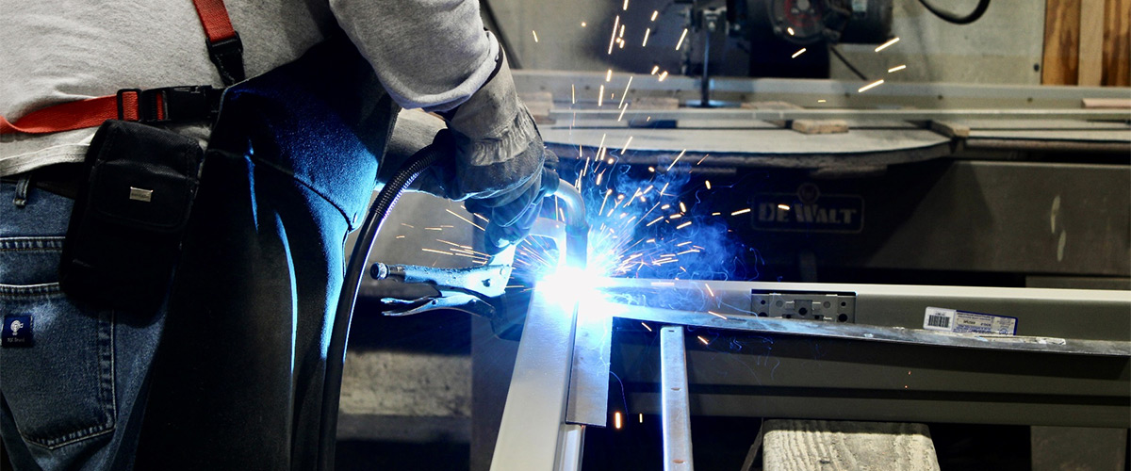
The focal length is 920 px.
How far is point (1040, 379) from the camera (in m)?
1.270
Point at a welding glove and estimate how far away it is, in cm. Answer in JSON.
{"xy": [496, 162], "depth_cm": 115.8}
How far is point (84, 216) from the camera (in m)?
0.942
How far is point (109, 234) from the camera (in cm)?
95.2
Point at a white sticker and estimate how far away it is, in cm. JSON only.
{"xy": [968, 322], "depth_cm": 135.5}
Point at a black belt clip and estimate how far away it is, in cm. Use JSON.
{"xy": [173, 104], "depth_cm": 97.7}
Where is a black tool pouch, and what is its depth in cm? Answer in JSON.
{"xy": [129, 215], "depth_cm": 95.4}
